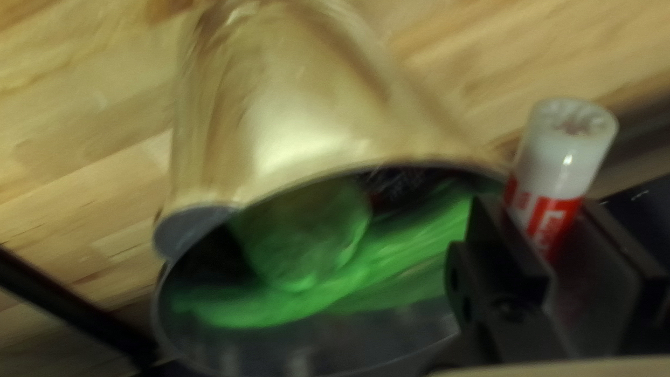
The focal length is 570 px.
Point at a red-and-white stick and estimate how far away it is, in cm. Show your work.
Position in the image: (572, 144)
Edges: (516, 154), (587, 190)
Size in pixels = sqrt((587 - 516)^2 + (190 - 154)^2) = 80 px
Physical size: about 1.7 cm
Depth = focal length * physical size / size in pixels = 570 * 1.7 / 80 = 12.1 cm
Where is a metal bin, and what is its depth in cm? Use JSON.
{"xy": [286, 93], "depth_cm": 22.2}
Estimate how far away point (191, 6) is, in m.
0.32
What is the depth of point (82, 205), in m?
0.42
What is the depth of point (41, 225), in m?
0.43
